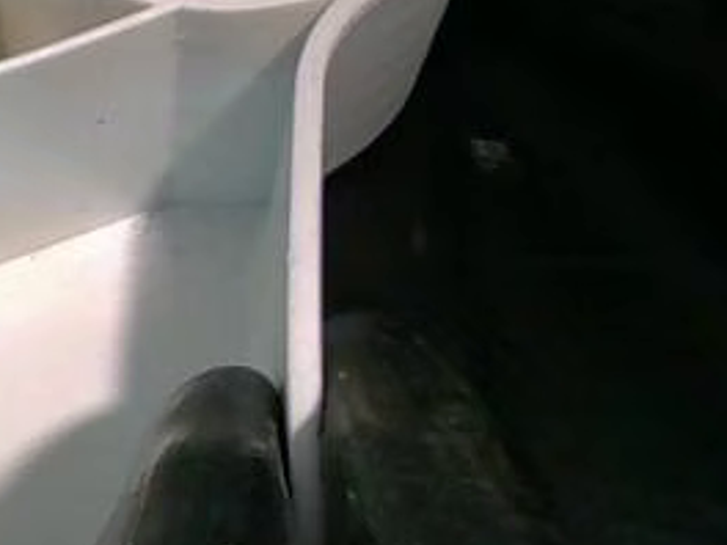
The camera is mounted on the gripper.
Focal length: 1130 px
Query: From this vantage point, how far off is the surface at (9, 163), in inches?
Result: 4.6 inches.
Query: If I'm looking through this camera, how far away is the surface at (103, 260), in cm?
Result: 12.9 centimetres.
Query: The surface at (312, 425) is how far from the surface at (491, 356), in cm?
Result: 4.1 centimetres.
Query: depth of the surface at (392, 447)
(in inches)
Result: 2.8 inches.
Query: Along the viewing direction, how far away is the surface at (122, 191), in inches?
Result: 5.0 inches.
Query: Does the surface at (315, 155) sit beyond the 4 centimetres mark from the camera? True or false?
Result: True.
